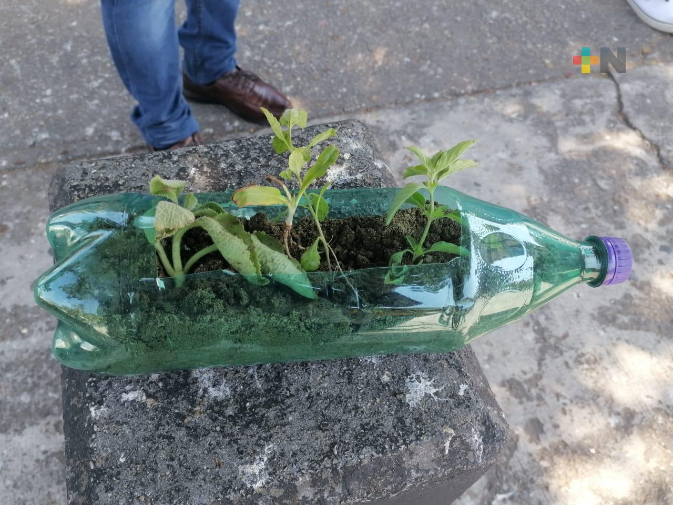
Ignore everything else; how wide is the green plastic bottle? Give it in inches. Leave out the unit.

3.8

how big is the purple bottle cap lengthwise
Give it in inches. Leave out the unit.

1.1

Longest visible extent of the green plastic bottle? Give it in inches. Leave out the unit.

13.9

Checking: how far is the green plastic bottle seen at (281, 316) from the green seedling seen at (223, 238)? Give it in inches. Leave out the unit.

2.5

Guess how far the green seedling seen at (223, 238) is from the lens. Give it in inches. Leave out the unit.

17.0

